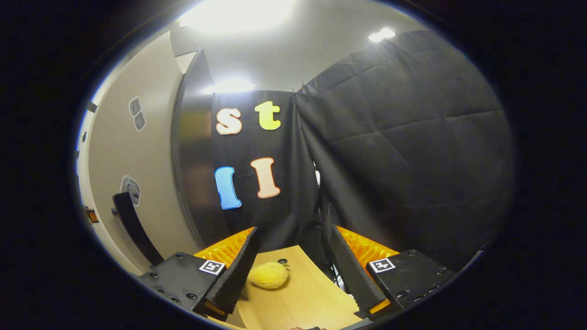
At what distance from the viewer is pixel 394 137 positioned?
0.46 m

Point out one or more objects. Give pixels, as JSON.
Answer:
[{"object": "bench", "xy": [302, 293]}]

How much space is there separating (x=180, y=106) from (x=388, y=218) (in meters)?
0.87

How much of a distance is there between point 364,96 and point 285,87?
2.791 ft

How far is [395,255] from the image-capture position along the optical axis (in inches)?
2.43

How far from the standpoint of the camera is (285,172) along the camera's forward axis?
3.297 feet

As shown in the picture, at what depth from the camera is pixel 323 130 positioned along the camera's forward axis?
820mm

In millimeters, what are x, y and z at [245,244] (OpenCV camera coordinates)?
(-42, 74, 104)

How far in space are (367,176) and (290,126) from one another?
68.5cm

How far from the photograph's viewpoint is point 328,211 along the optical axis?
0.91 meters

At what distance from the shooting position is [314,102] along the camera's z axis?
857mm

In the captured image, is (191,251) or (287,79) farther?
(287,79)

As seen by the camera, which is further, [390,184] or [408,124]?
[390,184]

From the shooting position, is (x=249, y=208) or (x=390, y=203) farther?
(x=249, y=208)

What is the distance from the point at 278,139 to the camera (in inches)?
39.29

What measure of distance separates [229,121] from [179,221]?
2.670 ft

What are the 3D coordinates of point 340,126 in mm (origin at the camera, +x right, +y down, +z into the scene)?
(237, -244, 696)

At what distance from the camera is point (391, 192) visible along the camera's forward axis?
19.80 inches
